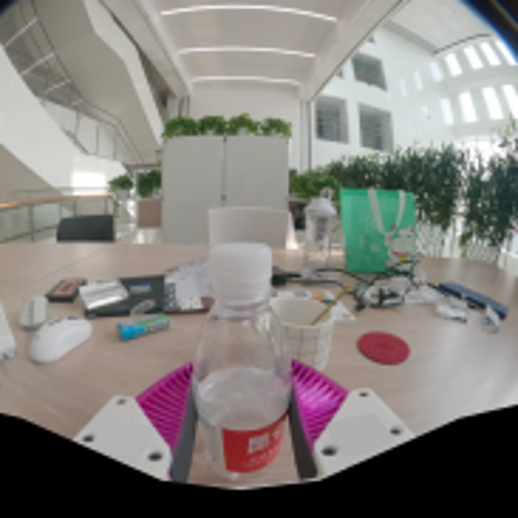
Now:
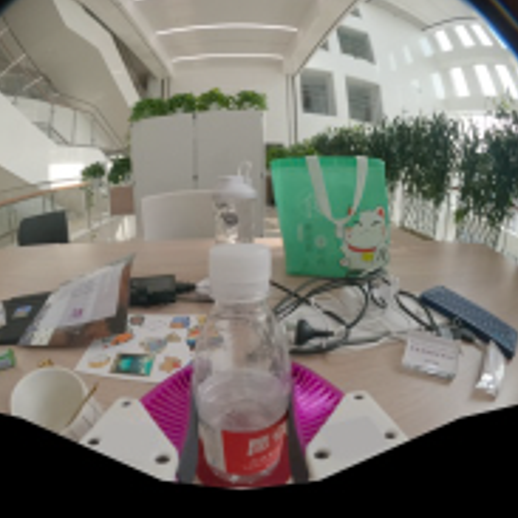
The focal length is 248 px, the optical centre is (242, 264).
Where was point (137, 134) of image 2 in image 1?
[169, 151]
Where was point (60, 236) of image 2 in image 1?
[107, 235]
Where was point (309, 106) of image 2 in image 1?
[322, 132]
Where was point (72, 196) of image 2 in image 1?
[93, 205]
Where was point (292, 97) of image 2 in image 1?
[307, 123]
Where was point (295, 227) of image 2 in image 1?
[358, 237]
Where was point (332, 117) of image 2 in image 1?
[345, 145]
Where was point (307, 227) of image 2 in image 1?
[366, 237]
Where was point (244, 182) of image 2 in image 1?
[328, 202]
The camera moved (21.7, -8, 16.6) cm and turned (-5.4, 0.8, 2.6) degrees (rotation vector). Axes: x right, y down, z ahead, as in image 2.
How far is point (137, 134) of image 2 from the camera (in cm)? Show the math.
Same point in image 1: (169, 151)
Lens distortion: too large to triangulate
Estimated depth ≈ 236.6 cm
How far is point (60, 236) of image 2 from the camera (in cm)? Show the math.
Same point in image 1: (107, 235)
Lens distortion: too large to triangulate
Estimated depth ≈ 117.1 cm
